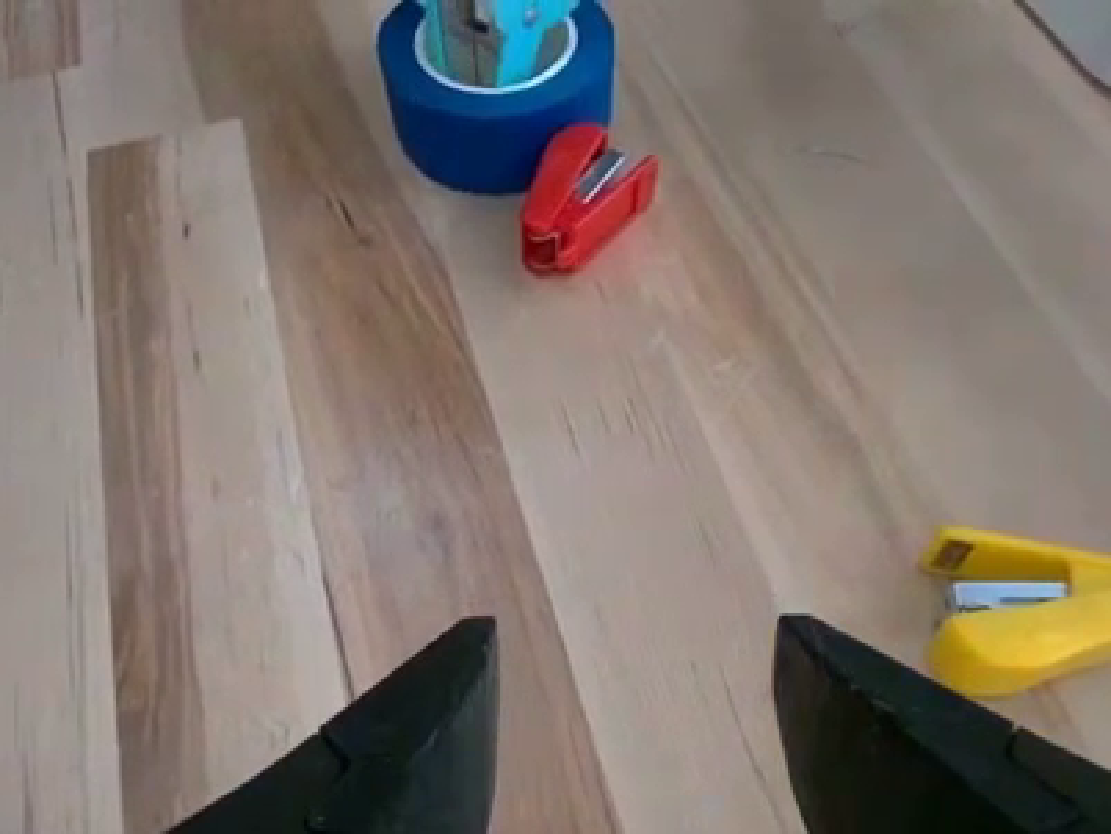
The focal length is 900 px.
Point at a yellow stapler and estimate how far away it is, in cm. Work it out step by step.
Pixel: (1037, 608)
Edge pixels: (1041, 542), (1041, 683)
Apparent span = 683 - 542 = 141 px
Real span ≈ 2.6 cm
Depth = focal length × real span / apparent span = 900 × 2.6 / 141 = 16.6 cm
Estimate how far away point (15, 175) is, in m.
0.246
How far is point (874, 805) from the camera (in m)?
0.079
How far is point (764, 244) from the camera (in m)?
0.226
